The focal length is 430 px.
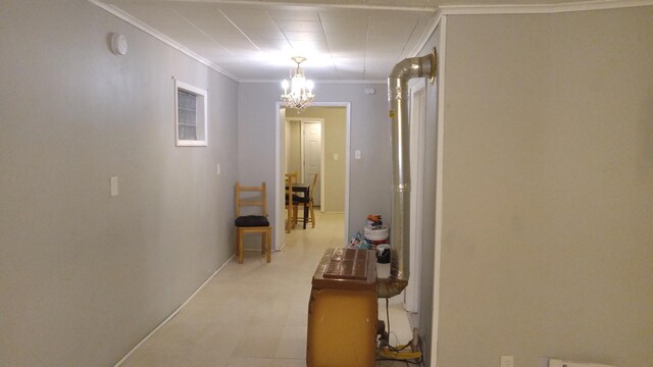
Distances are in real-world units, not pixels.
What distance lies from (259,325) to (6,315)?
182 cm

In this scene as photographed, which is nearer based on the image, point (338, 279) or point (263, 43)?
point (338, 279)

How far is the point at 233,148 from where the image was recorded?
5184 millimetres

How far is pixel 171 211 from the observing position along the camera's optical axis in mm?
3369

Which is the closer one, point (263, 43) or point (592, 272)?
point (592, 272)

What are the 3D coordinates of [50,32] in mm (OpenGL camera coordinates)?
(-1272, 698, -1982)

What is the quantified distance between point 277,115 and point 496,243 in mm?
3652

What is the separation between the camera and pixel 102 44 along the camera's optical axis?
2.40 meters

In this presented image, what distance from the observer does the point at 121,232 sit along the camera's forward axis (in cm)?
263

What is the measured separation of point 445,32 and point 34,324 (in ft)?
7.84

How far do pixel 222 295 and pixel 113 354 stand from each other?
1.39 m

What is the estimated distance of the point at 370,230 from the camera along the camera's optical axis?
16.4ft

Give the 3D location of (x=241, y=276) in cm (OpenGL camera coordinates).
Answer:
(-89, -98, -450)

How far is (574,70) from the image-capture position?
2.15m

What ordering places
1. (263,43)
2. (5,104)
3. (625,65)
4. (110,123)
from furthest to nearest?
1. (263,43)
2. (110,123)
3. (625,65)
4. (5,104)

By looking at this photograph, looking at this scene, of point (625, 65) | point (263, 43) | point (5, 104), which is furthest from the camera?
point (263, 43)

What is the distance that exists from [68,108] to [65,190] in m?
0.40

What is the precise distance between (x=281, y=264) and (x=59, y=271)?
10.0 ft

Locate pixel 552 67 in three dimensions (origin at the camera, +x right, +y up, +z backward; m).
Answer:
(1.14, 0.58, -2.17)

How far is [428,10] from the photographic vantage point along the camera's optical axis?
228 centimetres

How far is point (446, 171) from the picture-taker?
7.43ft

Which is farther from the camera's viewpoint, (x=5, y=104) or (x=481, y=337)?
(x=481, y=337)

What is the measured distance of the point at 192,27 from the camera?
9.28 ft
